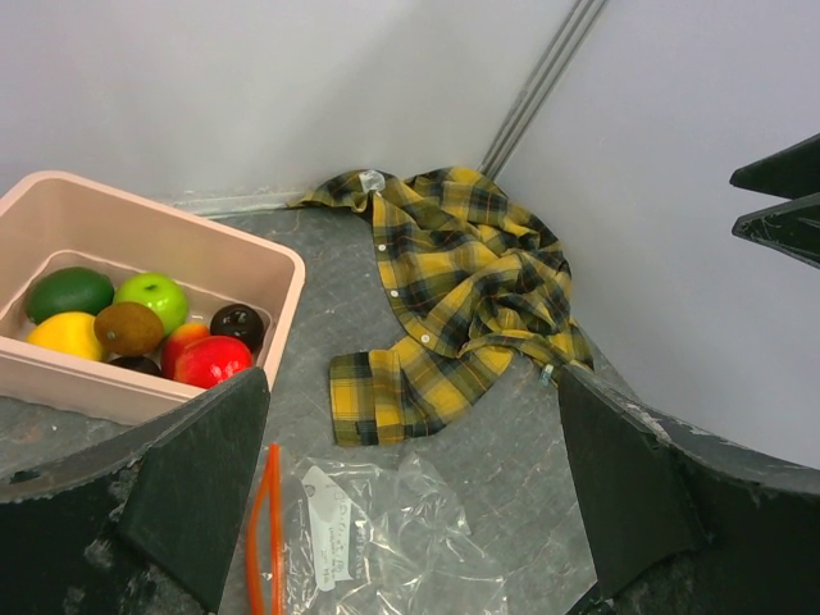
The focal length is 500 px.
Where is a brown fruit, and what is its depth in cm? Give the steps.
Position in the image: (130, 329)
Opposite edges: (128, 303), (128, 355)
Apparent size = 355 - 303 = 52 px
Actual size ~ 5.3 cm
Depth = focal length * actual size / apparent size = 500 * 5.3 / 52 = 51.0 cm
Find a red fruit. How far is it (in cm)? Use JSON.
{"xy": [212, 359], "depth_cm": 47.3}
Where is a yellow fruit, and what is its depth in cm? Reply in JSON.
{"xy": [67, 332], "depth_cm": 48.5}
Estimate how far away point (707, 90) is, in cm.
75.1
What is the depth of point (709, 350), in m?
0.827
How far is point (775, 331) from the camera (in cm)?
74.9
